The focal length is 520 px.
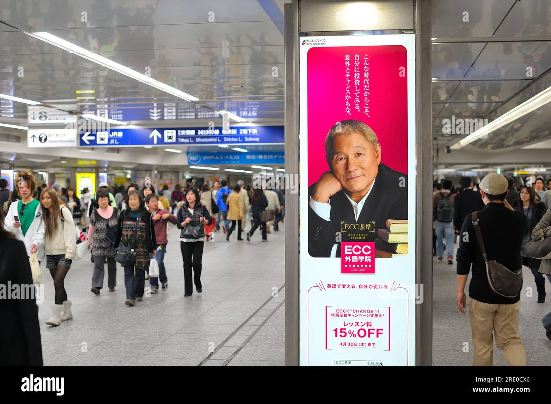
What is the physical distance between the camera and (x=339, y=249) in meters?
3.69

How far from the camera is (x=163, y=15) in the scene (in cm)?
609

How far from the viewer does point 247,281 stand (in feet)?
31.0

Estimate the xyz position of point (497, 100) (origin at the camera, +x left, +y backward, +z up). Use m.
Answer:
(-5.05, -11.80, 2.31)

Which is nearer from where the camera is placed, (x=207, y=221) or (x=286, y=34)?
(x=286, y=34)

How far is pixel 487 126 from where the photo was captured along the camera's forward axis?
16344 millimetres

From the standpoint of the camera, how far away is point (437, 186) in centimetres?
1283

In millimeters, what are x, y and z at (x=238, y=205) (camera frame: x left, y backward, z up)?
(1171, -16375, -100)

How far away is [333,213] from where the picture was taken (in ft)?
12.2

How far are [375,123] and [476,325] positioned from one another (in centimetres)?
175

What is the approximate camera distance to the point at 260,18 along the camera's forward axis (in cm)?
624

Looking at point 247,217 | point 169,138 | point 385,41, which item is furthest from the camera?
point 247,217

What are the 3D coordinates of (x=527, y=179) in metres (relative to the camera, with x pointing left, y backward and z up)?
(-10.33, -21.27, 0.91)

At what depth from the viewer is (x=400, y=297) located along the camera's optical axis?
3.68 metres

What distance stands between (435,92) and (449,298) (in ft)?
16.1

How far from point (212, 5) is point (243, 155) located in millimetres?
13669

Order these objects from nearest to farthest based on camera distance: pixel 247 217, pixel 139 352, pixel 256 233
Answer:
pixel 139 352, pixel 256 233, pixel 247 217

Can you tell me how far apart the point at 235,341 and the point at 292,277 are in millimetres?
2257

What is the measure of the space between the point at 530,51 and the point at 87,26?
20.2 feet

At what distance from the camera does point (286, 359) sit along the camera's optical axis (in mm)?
3775

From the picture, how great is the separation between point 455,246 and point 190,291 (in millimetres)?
9611

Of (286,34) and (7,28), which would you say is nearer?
(286,34)

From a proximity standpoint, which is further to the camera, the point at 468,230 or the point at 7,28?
the point at 7,28
